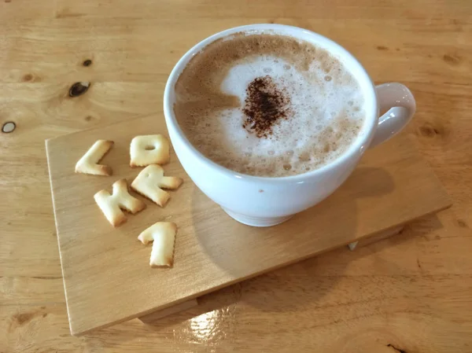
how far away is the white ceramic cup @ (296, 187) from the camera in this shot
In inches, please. Estimated at 11.2 in.
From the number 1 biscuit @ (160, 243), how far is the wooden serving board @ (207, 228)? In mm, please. Roughly 26 mm in a straight line.
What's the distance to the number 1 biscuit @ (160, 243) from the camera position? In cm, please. Roughly 32.6 cm from the viewpoint.
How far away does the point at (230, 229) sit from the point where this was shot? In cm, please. Maybe 33.6 cm.
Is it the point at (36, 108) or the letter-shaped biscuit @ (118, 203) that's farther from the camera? the point at (36, 108)
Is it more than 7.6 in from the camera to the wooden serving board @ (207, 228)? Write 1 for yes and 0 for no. 1
